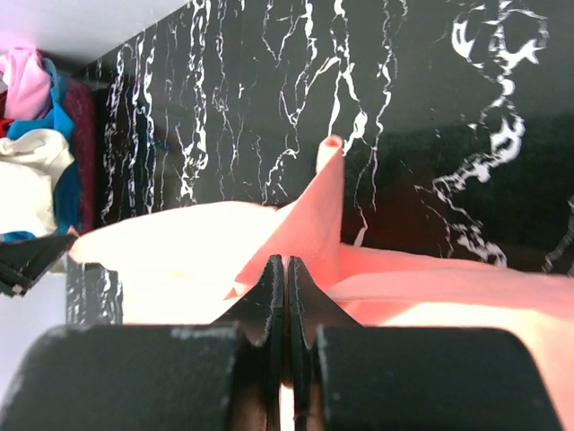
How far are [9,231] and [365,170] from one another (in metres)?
0.58

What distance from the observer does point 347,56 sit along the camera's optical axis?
287mm

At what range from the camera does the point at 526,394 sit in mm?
30

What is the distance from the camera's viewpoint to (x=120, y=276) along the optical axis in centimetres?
58.5

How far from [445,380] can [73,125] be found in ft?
2.25

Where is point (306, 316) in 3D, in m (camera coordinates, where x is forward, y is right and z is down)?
(0.084, 0.004, 0.023)

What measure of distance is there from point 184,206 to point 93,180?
30.1 centimetres

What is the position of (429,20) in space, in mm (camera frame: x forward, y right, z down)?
(242, 97, -139)

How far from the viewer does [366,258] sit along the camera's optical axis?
26.5 cm

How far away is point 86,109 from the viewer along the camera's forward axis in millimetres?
628

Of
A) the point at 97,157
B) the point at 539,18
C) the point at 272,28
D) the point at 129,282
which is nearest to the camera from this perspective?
the point at 539,18

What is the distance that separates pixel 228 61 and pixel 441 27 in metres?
0.24

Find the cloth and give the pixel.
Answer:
(309, 211)

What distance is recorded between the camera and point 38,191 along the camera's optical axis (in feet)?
1.69

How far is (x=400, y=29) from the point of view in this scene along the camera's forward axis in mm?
256

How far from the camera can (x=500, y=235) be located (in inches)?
8.44

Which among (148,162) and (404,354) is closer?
(404,354)

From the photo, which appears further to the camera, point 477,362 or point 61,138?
point 61,138
